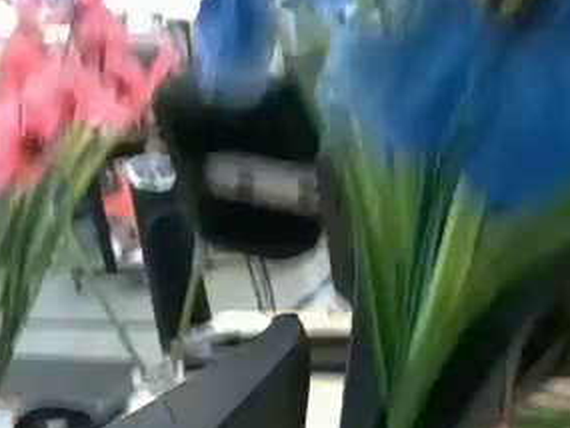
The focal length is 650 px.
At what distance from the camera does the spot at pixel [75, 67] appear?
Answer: 29.7 cm
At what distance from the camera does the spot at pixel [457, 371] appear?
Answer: 11.2 cm
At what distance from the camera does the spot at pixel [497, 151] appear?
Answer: 9.8 cm
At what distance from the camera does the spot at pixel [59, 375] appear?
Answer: 321.0 cm
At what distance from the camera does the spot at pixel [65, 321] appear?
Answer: 399.8 cm
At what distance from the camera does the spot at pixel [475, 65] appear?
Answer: 9.1 cm
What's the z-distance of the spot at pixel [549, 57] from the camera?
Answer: 8.9 cm
